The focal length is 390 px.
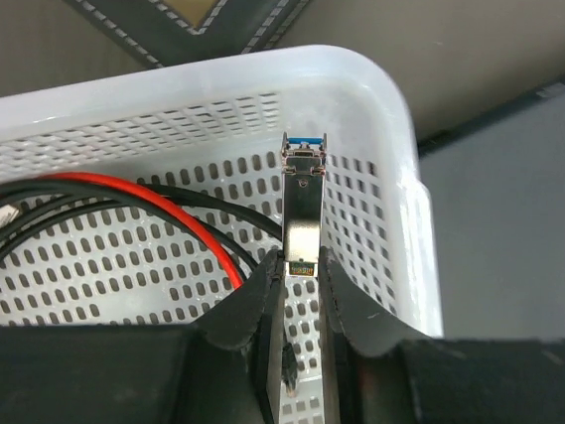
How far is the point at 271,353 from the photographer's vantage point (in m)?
0.085

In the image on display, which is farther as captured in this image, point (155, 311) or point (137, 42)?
point (155, 311)

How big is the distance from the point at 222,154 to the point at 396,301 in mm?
141

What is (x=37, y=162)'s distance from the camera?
206 millimetres

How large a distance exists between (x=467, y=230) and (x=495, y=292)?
4.9 cm

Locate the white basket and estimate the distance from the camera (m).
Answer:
(373, 79), 0.148 m

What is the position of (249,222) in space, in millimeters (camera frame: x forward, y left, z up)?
(250, 21, -7)

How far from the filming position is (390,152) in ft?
0.513

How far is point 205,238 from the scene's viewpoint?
226mm

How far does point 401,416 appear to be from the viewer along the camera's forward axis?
34 mm

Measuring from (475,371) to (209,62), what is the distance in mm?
140

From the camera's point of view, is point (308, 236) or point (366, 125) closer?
point (308, 236)

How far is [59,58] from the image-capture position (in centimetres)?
23.9

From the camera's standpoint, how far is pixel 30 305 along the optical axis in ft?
0.894

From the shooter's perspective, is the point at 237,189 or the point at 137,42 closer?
the point at 137,42

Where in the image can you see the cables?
(125, 191)

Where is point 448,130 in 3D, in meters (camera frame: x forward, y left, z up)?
(0.237, -0.104, 0.051)

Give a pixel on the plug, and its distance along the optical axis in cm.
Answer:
(302,209), 12.8 cm

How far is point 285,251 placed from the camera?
0.137 m

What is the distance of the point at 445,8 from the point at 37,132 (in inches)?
9.26
